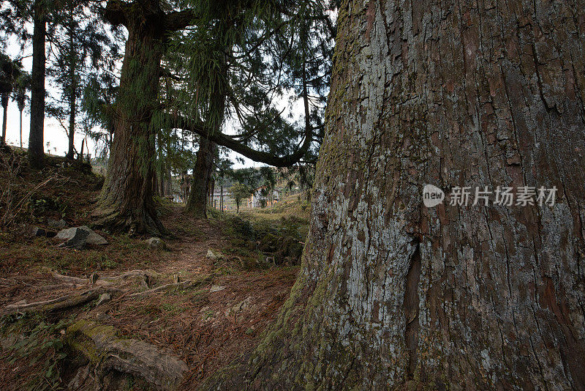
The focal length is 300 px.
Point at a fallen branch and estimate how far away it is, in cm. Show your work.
Position in the image: (55, 302)
Edge pixels: (3, 313), (110, 291)
Apparent span = sqrt((110 - 3)^2 + (313 - 291)^2) = 109 px
Real span ≈ 116.7 cm
Depth = focal length * real span / apparent span = 300 * 116.7 / 109 = 321.2 cm
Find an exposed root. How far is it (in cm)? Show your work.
Position in the image: (101, 279)
Edge pixels: (54, 277), (156, 274)
Apparent span = sqrt((156 - 54)^2 + (277 - 274)^2) = 102 px
Real span ≈ 133.1 cm
Depth = focal length * real span / apparent span = 300 * 133.1 / 102 = 391.5 cm
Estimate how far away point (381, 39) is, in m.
2.017
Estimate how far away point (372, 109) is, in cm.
201.4
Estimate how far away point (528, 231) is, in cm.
163.1
